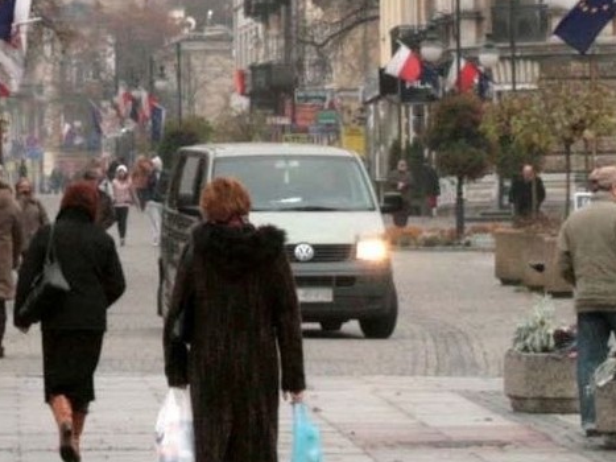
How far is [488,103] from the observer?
6054 centimetres

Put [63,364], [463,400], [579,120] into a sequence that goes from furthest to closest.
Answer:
[579,120], [463,400], [63,364]

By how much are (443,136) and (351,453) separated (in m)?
41.1

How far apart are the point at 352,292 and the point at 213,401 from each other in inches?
613

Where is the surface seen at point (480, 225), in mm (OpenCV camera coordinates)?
(3603, -124, 60620)

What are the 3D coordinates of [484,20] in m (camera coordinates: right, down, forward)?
(4.50, -5.36, 74.02)

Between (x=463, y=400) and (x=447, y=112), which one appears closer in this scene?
(x=463, y=400)

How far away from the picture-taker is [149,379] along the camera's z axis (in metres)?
22.5

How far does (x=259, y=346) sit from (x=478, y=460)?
439 centimetres

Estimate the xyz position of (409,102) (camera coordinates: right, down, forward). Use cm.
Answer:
(258, -326, 7373)

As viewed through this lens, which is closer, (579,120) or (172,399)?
(172,399)

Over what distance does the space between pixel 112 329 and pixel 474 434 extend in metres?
12.6

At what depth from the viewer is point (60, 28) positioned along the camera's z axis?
177ft

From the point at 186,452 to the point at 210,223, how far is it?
3.20ft

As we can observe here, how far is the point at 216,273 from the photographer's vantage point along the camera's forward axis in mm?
12260

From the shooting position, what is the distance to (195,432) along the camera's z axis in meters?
12.3

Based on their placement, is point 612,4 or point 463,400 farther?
point 612,4

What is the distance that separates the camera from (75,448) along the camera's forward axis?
1614 centimetres

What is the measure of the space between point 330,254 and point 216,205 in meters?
15.5

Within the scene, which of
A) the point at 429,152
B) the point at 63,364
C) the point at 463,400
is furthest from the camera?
the point at 429,152

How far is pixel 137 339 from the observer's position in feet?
93.0

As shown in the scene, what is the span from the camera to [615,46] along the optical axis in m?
68.2

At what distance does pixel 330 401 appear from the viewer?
20.4 m
